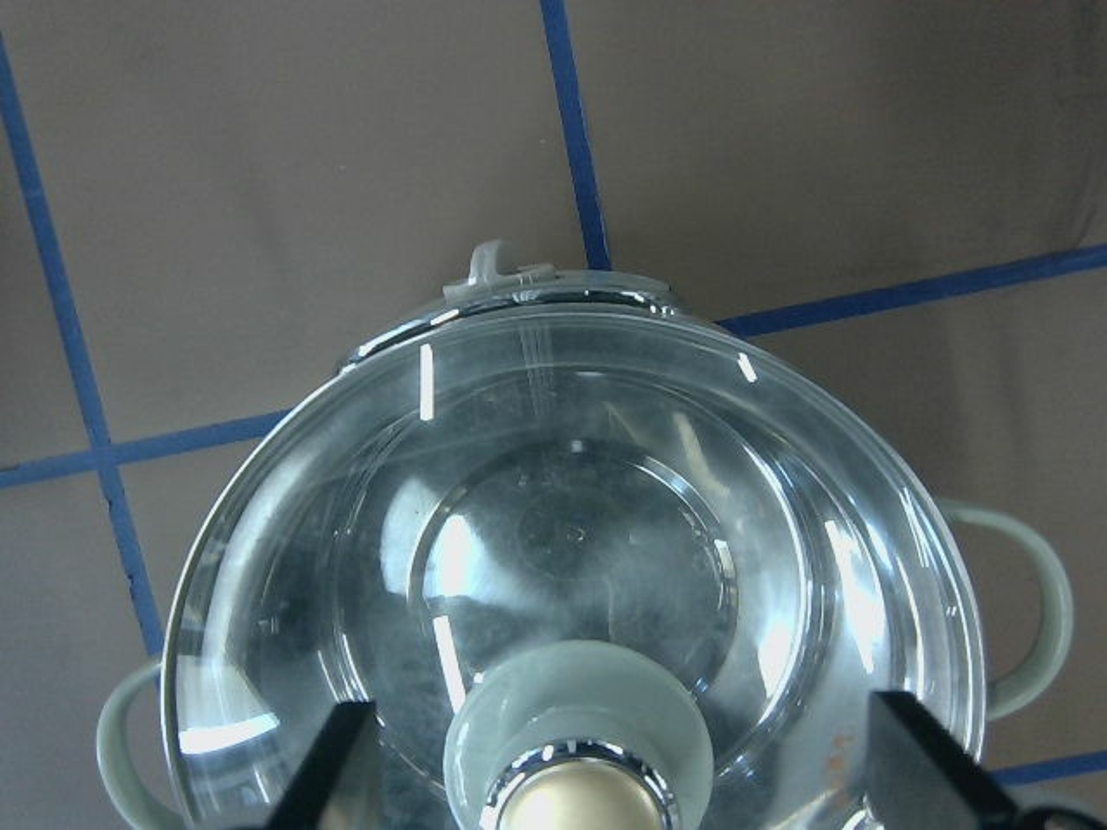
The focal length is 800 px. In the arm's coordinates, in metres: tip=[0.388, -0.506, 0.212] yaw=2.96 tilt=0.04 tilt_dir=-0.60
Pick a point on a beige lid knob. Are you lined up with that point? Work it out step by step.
Beige lid knob: at (575, 794)
Going straight down, the gripper lands at: (604, 538)
Error right in the picture ≈ -0.009 m
Error up in the picture ≈ -0.026 m
Picture right, in the arm's axes = (cos(yaw), sin(yaw)) = (cos(2.96), sin(2.96)) = (-0.984, 0.181)
Picture up, in the arm's axes = (-sin(yaw), cos(yaw)) = (-0.181, -0.984)
Move = error right · picture right + error up · picture up = -0.009 · (-0.984, 0.181) + (-0.026) · (-0.181, -0.984) = (0.014, 0.024) m
Goal = tip + move = (0.388, -0.506) + (0.014, 0.024) = (0.402, -0.482) m
Length of the move = √(0.014² + 0.024²) = 0.028 m
Lined up (within 0.02 m)? 0.028 ≥ 0.02, so no
